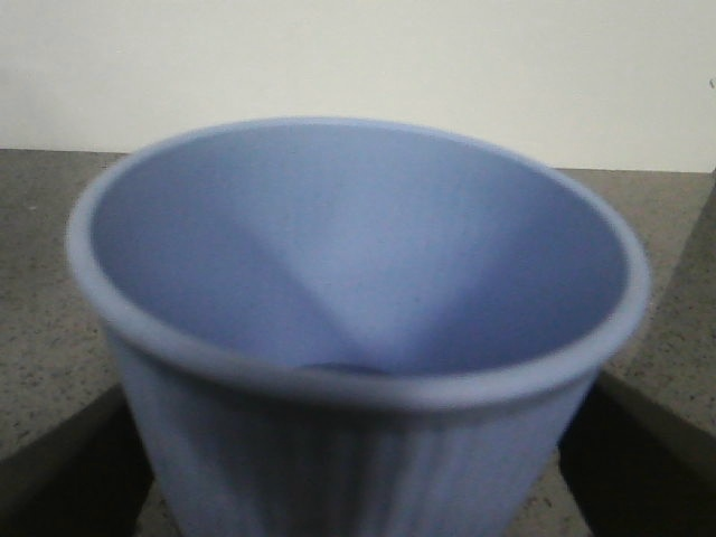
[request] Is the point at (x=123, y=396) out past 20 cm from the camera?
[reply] No.
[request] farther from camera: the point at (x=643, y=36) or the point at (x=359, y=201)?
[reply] The point at (x=643, y=36).
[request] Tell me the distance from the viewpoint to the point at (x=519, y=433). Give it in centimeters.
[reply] ~6.5 cm.
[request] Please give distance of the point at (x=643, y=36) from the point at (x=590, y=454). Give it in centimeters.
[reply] ~34.5 cm.
